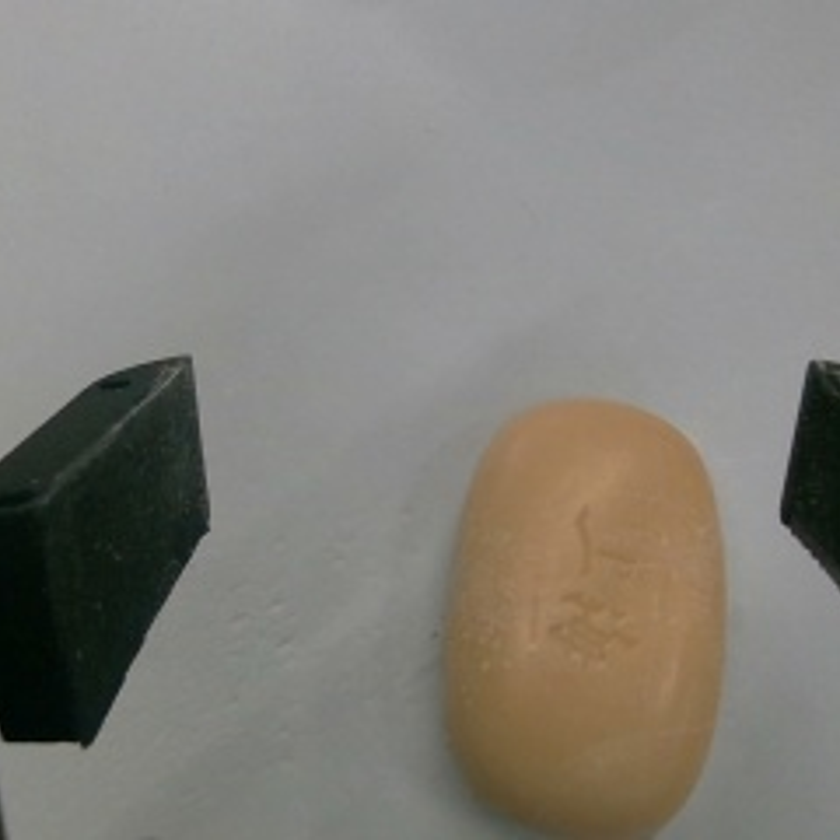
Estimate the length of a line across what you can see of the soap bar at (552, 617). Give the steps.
True size ≈ 5.6 cm
Edge pixels: (447, 611), (723, 627)
Size in pixels = √((723 − 447)² + (627 − 611)²) = 276 px
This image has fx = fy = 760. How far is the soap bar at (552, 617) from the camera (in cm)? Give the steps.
Depth = focal length × true size ÷ size in pixels = 760 × 5.6 ÷ 276 = 15.4 cm
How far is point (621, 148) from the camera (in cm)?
22.8
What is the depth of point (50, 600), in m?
0.069
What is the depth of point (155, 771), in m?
0.162
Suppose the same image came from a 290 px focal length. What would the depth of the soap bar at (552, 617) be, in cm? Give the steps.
Depth = focal length × true size ÷ size in pixels = 290 × 5.6 ÷ 276 = 5.9 cm
